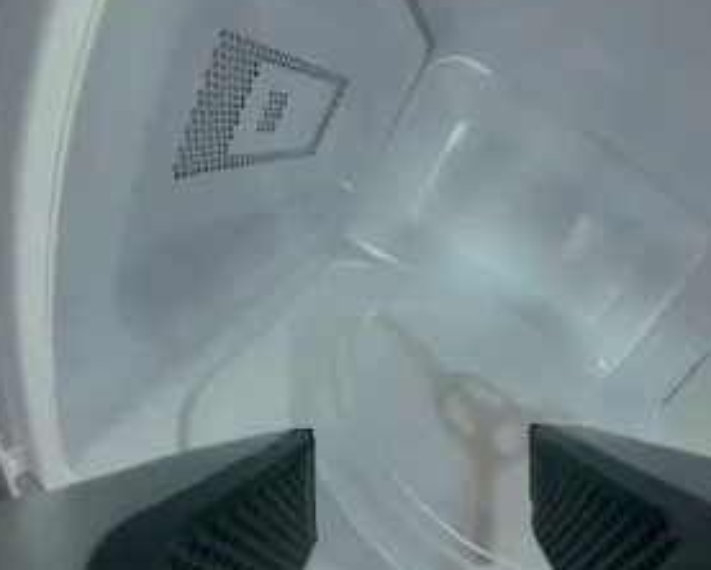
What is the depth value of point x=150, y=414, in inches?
5.5
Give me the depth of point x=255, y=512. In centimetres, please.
7.4
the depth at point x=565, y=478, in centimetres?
7.4
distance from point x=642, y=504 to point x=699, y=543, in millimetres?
12
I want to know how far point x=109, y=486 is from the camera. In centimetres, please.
7.1
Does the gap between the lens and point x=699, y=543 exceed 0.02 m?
yes
